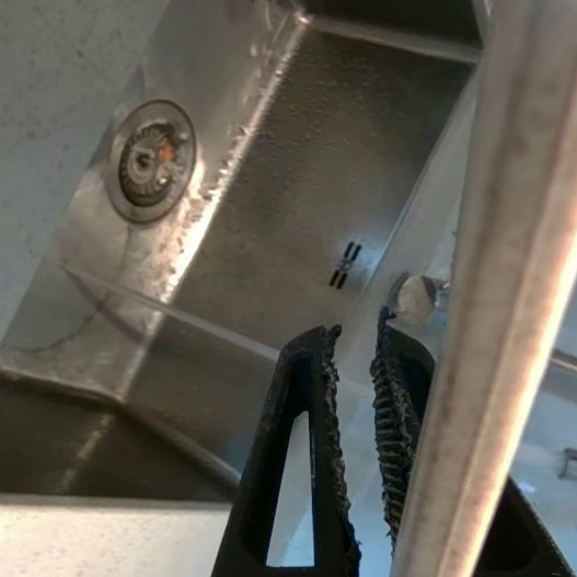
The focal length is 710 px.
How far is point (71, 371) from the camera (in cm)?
67.3
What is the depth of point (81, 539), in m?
0.43
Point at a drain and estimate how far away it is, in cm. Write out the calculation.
Location: (154, 140)
Edges: (131, 221), (170, 102)
Span in pixels = sqrt((170 - 131)**2 + (221 - 102)**2) = 125 px
True span ~ 11.4 cm
Distance from the camera = focal length * true span / span in pixels = 710 * 11.4 / 125 = 64.8 cm
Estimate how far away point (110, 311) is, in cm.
69.3
